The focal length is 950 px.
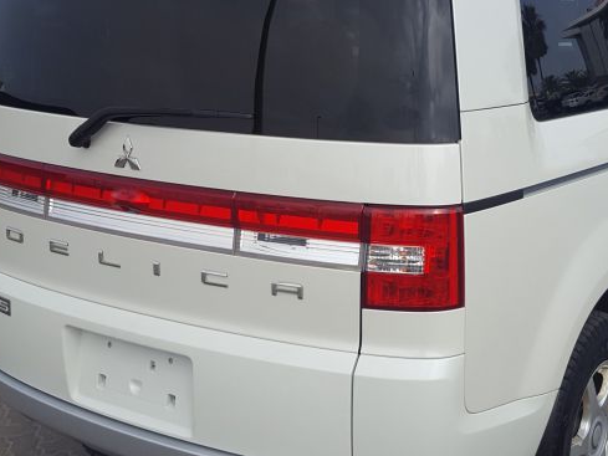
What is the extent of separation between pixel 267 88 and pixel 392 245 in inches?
19.1

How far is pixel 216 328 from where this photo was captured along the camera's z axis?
2.42 m

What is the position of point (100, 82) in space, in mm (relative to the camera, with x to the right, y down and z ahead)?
(-547, -391, 2600)

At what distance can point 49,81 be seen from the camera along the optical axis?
108 inches

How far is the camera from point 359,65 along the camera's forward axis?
2211 millimetres

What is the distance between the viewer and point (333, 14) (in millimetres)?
2232

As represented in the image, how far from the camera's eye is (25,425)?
400 cm

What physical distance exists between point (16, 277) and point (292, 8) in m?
1.24

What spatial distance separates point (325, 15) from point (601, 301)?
1.31m

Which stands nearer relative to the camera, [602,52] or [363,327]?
[363,327]

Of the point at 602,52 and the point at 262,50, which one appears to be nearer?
the point at 262,50

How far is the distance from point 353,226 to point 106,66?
34.2 inches

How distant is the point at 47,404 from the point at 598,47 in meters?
1.94

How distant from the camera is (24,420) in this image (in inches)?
159

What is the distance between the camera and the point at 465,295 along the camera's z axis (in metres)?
2.23

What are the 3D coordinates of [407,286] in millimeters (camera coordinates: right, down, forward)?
(239, 135, 2196)

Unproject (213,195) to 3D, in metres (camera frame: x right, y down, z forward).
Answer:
(-0.22, -0.08, 2.36)

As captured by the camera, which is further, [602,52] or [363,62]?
[602,52]

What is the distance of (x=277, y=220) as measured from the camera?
2.27 metres

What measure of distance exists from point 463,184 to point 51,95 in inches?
48.6

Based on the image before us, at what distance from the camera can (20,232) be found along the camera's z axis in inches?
113
